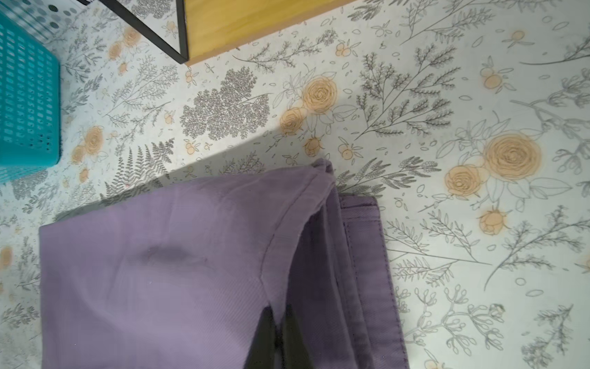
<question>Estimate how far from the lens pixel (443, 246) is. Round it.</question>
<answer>22 centimetres</answer>
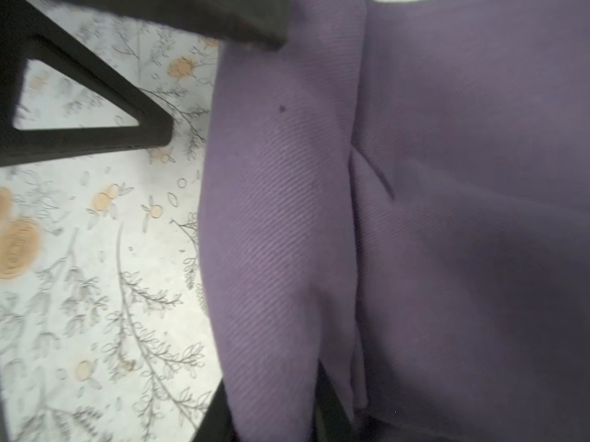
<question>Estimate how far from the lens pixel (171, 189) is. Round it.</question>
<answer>16 centimetres</answer>
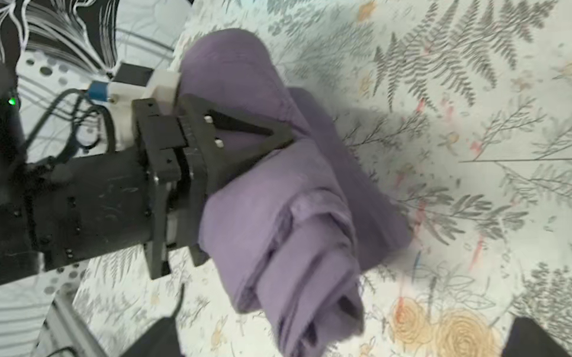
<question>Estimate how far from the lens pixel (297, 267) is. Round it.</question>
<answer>21 centimetres</answer>
